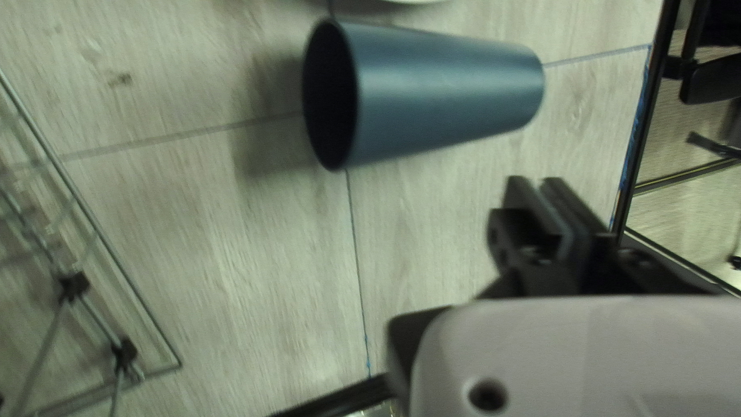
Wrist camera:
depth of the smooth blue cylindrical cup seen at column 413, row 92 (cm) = 22.2
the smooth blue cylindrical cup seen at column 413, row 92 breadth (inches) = 2.8
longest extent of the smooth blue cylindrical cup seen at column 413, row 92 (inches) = 6.2
